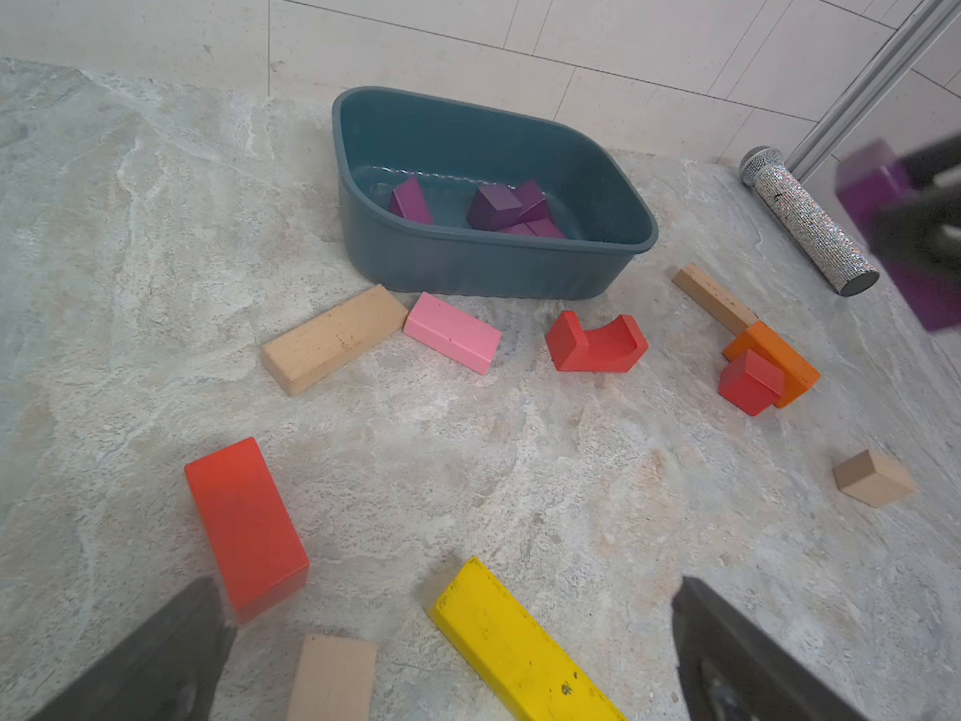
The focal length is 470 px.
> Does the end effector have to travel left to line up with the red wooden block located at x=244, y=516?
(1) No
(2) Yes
2
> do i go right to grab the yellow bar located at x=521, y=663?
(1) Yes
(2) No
1
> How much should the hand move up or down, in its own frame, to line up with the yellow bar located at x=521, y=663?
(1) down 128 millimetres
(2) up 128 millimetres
1
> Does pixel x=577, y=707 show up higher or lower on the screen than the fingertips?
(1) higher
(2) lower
2
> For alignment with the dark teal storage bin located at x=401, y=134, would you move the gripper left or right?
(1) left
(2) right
1
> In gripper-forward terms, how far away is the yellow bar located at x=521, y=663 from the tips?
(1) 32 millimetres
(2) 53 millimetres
2
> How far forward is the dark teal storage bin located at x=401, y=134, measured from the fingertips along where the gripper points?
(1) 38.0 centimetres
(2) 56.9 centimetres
1
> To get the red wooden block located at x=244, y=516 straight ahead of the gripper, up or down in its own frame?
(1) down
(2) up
1
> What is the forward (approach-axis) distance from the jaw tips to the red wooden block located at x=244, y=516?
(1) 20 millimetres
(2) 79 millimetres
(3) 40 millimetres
2
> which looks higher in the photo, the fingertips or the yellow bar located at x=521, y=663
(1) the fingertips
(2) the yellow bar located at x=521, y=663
1
